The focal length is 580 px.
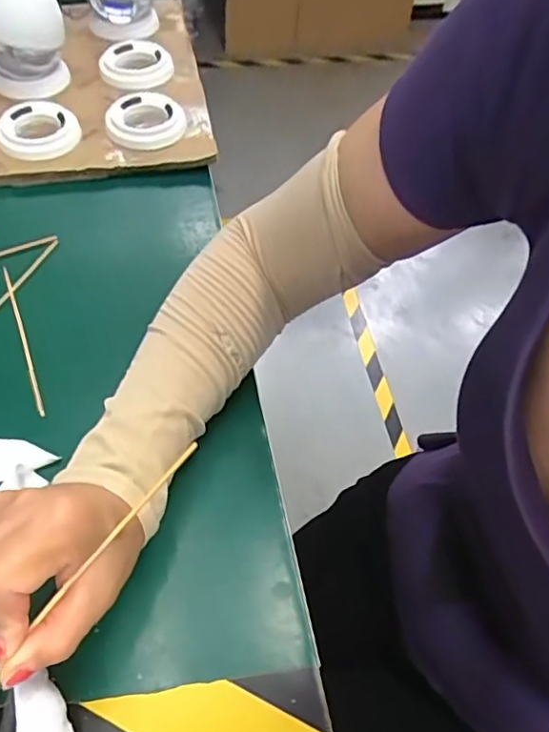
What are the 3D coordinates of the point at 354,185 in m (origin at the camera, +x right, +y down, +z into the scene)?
(0.038, -0.083, 0.329)

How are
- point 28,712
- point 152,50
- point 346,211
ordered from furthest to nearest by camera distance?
point 152,50
point 346,211
point 28,712

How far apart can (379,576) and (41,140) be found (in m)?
0.496

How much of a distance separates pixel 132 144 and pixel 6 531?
437 millimetres

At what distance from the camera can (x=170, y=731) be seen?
0.255 m

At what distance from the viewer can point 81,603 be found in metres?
0.226

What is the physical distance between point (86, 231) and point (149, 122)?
113mm

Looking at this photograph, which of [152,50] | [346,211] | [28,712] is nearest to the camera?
[28,712]

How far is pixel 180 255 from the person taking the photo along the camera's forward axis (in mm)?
616

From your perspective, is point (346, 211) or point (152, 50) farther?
point (152, 50)

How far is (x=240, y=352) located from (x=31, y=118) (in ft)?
1.167

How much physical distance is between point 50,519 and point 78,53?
585 mm

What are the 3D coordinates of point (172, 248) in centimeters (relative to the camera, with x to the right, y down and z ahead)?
(-10.4, -10.2, 60.9)

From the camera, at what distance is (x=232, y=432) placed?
1.231 ft

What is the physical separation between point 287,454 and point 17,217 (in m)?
0.849

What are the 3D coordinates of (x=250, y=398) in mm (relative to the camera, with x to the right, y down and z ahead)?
(-18, 29, 389)

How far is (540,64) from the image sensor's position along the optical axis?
23.9 cm

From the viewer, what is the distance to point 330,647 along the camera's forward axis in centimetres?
47.2

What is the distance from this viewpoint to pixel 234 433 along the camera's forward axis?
37.6cm

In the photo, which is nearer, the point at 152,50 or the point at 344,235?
the point at 344,235

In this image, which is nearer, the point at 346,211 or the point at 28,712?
the point at 28,712

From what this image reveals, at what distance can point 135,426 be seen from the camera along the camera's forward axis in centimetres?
30.7

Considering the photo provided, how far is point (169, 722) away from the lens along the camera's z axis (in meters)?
0.257
